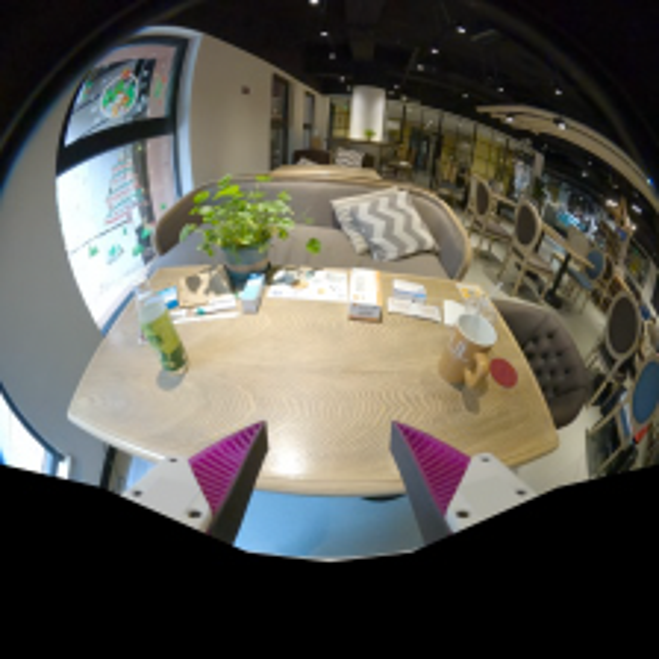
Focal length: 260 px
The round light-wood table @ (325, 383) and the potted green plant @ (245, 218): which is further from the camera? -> The potted green plant
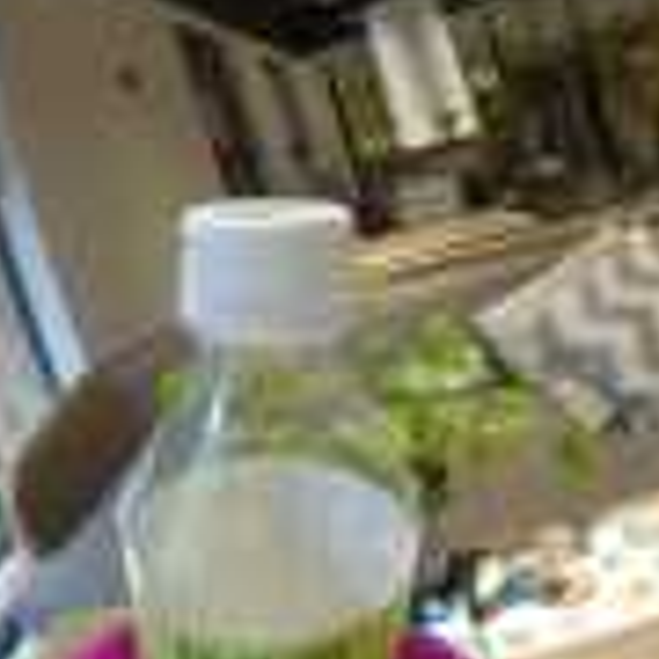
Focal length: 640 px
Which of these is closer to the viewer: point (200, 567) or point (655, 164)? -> Point (200, 567)
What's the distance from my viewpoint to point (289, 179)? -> Approx. 517.0cm
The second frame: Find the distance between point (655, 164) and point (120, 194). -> Approx. 553.1cm
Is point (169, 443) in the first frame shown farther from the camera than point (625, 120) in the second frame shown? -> No
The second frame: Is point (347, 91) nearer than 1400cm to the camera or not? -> Yes
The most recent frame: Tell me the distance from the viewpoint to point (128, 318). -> Approx. 213.9cm
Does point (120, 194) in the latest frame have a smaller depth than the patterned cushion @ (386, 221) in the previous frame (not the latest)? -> No
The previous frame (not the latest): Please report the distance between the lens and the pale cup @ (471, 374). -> Approx. 42.4cm
